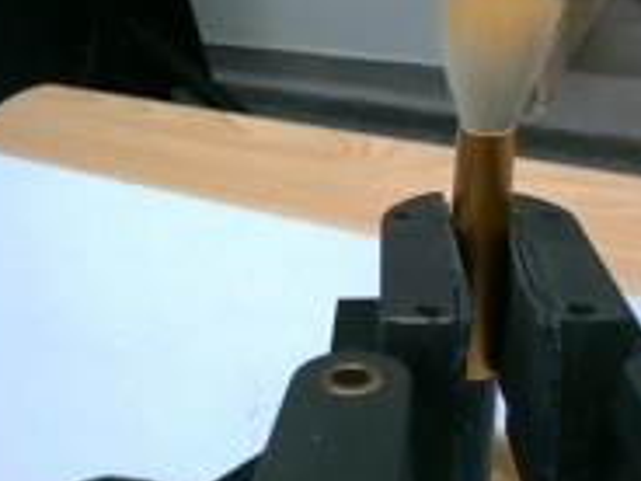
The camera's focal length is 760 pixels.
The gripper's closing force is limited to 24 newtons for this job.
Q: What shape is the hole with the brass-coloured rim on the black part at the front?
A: Round
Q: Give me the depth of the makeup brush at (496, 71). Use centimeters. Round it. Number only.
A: 8
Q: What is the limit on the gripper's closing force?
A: The closing force is limited to 24 newtons.
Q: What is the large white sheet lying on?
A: A wooden tabletop
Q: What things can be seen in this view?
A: A brush, black gripper jaws, a white sheet and a wooden table
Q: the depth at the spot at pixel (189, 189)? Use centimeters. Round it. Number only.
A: 42
